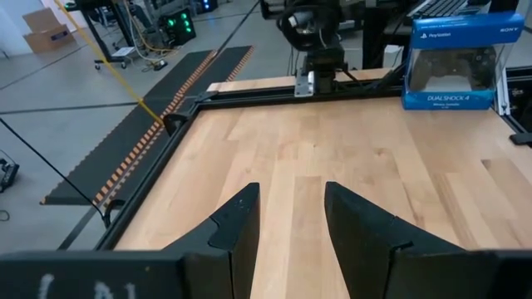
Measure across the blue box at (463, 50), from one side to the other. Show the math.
Actual span ≈ 19.2 cm
Edge pixels: (463, 16), (463, 109)
Span in the image = 109 - 16 = 93 px
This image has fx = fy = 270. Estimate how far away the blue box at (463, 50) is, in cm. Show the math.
Distance = focal length * actual span / span in the image = 270 * 19.2 / 93 = 55.7 cm
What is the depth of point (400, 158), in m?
0.511
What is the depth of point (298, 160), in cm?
55.5
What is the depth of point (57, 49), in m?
5.315
